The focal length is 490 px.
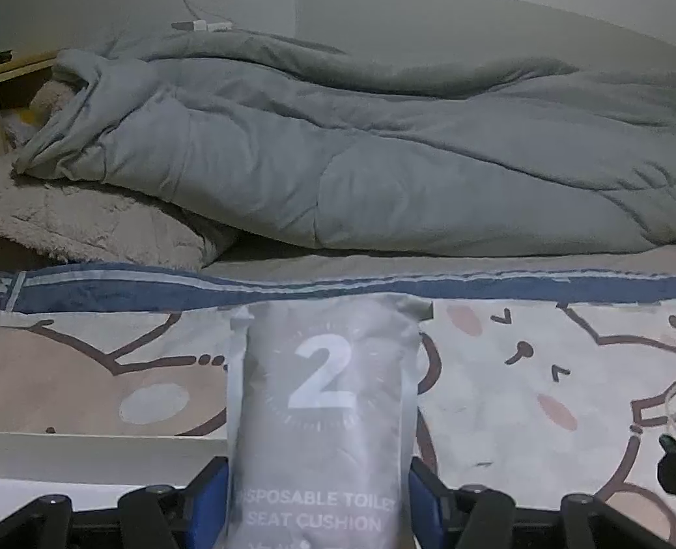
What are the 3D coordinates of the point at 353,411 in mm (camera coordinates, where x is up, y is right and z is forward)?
(-41, 5, 141)

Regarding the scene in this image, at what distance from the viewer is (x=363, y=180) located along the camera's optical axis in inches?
26.29

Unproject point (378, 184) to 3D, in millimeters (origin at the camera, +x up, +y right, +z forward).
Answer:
(125, 56, 667)

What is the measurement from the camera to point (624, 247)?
0.702 m

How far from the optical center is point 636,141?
2.420ft

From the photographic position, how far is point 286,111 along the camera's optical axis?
73.3 centimetres

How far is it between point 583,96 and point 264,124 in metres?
0.694

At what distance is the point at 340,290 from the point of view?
22.11 inches

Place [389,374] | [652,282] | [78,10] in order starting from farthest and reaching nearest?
[78,10] → [652,282] → [389,374]

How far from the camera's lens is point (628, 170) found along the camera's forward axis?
2.293 ft

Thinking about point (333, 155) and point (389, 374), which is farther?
point (333, 155)

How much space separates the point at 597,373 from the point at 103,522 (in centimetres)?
48.0

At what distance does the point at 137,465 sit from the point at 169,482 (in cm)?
2.9

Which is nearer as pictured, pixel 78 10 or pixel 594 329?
pixel 594 329

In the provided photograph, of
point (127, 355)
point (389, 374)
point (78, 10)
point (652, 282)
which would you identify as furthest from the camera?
point (78, 10)

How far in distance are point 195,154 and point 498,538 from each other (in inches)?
23.28

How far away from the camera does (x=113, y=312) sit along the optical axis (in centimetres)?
50.1

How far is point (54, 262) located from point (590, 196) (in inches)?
30.43

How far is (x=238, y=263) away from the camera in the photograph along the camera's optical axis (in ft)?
2.232

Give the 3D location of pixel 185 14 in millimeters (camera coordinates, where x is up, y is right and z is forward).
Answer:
(632, -344, 996)

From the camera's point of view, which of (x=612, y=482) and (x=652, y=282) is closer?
(x=612, y=482)

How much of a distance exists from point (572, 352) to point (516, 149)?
37.1 cm

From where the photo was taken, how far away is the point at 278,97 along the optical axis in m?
0.736
